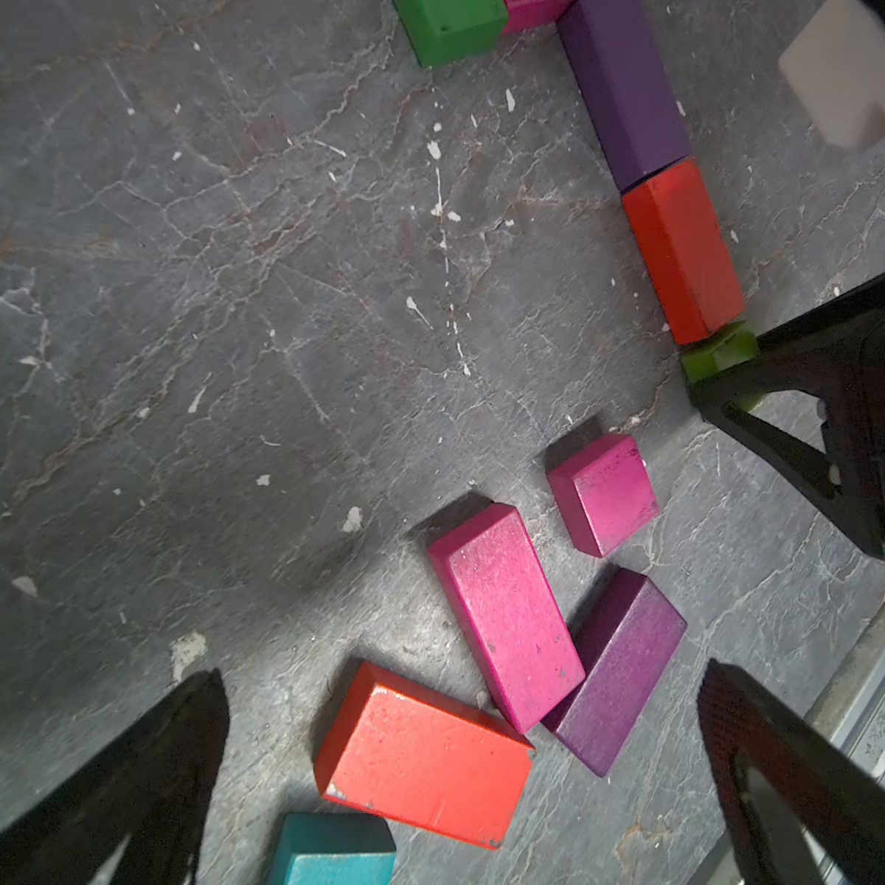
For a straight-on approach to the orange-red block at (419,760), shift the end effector 1.3 cm to the left and 5.5 cm down.
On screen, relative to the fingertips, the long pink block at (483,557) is higher.
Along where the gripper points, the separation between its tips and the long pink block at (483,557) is 5.5 cm.
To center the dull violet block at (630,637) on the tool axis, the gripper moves 5.9 cm to the right and 5.4 cm down.
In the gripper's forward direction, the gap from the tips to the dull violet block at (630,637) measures 6.2 cm.
